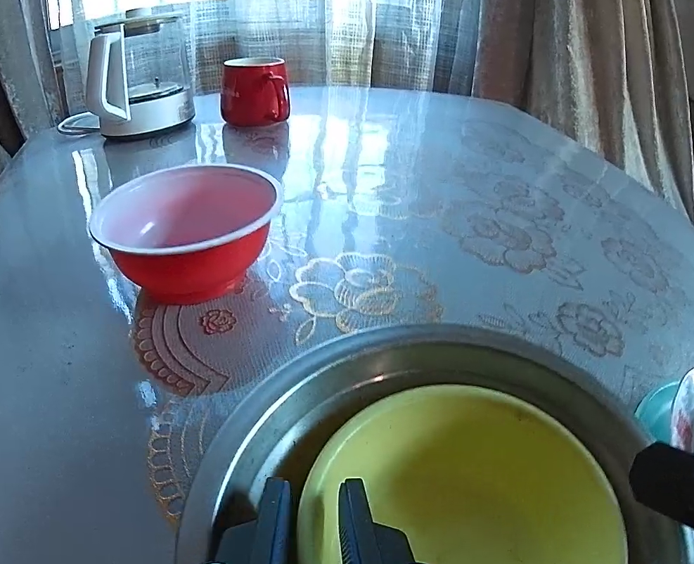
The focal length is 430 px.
Relative to the camera, is the mug @ 254,91 nearer than the tabletop @ 34,449?
no
Relative to the camera, is the yellow bowl @ 489,503 nearer than the steel basin @ 245,442?
no
Relative to the camera, is the surface at 621,309 nearer than the surface at 264,102?
yes
Relative to the camera, is the surface at 174,115 nearer than the surface at 627,563?
no
Relative to the camera, is the surface at 55,168 nearer than the surface at 389,428?
no
Where along the depth axis is the surface at 384,147, counting from the camera? (Unit: cm)
I'd estimate 50.1 cm.
Tell me the distance between the steel basin @ 245,442 and the tabletop @ 34,449. (Unit: cm)
~12.9 cm
Estimate the real-world distance between the yellow bowl @ 489,503 and the mug @ 254,91. (Unit: cm)
I get 50.6 cm.
